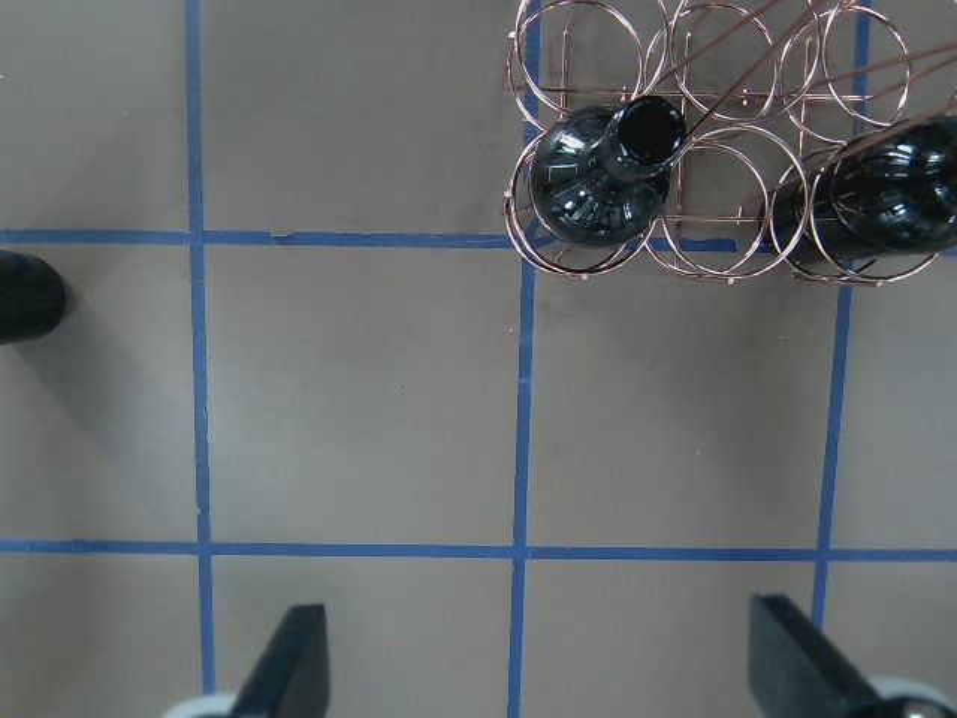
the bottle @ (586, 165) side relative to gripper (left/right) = right
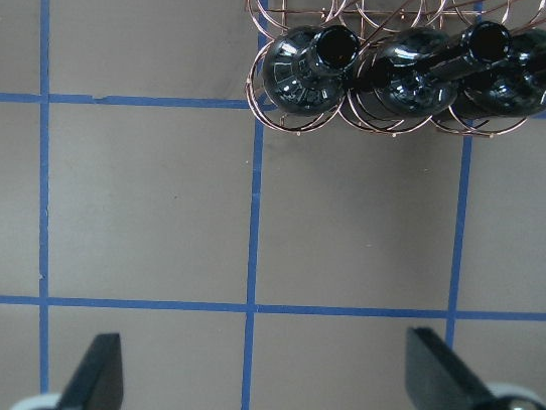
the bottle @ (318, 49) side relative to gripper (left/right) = right
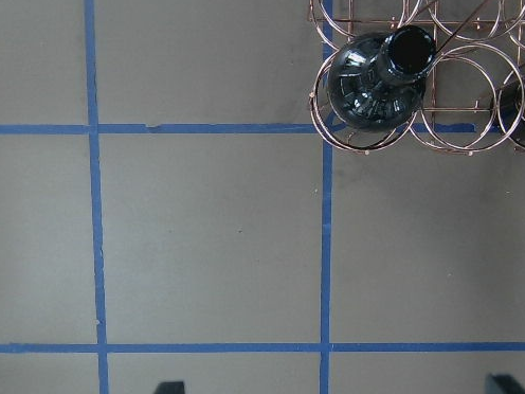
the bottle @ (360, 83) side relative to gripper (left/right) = right
